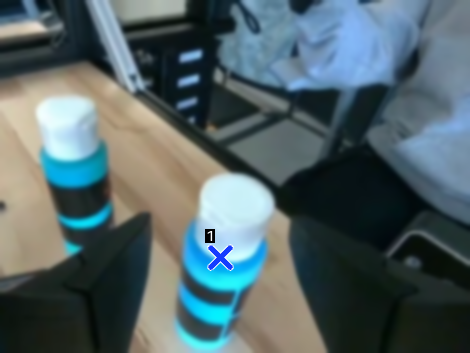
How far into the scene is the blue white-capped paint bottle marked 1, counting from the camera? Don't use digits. twelve centimetres
